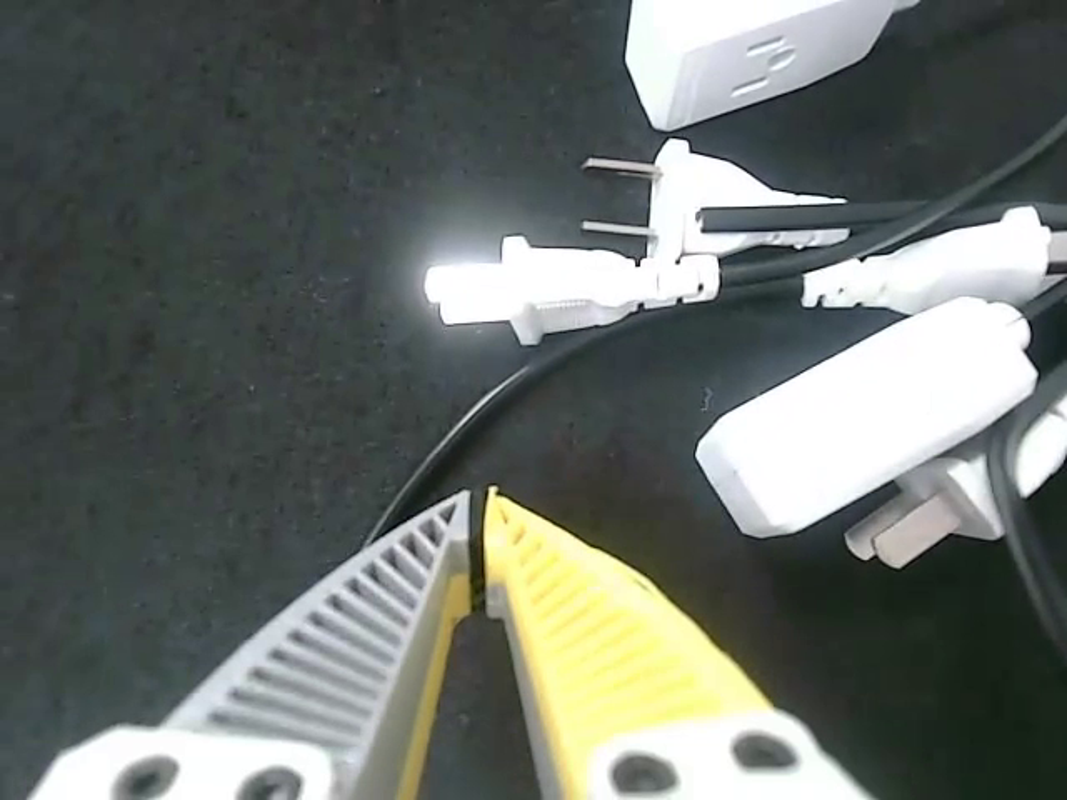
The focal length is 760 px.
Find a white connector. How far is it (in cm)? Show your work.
Location: (546, 290)
Edges: (425, 280), (664, 305)
Span in pixels = sqrt((664 - 425)^2 + (305 - 280)^2) = 240 px
Real span ≈ 4.4 cm
Depth = focal length * real span / span in pixels = 760 * 4.4 / 240 = 13.9 cm
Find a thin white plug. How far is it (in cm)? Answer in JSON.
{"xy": [997, 259], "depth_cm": 13.2}
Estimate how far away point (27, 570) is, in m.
0.147
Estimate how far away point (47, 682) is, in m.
0.143
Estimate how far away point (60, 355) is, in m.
0.155
